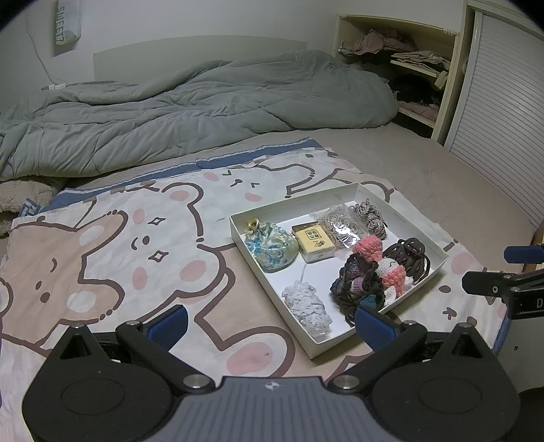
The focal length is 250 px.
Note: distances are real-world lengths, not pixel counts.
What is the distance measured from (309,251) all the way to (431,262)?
0.248 metres

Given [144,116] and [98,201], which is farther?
[144,116]

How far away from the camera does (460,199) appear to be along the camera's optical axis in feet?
2.212

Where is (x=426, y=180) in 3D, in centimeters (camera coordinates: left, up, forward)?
(-53.4, 23.3, 73.3)

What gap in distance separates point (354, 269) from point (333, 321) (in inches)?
3.19

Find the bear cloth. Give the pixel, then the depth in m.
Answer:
(112, 245), 0.430 m

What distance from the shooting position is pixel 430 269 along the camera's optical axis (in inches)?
16.00

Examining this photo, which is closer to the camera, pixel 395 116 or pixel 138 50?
pixel 138 50

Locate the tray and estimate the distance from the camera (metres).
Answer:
(258, 272), 0.371 metres

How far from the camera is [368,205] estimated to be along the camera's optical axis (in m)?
0.485

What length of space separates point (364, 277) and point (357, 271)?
1.5cm

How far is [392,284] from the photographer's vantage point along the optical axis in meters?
0.355

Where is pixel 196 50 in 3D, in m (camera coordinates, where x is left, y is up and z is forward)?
(0.369, 0.973, 0.925)

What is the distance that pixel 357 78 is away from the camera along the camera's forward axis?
3.404 ft

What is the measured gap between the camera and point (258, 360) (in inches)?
11.94

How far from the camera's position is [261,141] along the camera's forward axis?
2.709 ft

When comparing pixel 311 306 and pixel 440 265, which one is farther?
pixel 440 265

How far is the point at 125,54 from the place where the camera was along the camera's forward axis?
771 millimetres

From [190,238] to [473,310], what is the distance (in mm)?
544
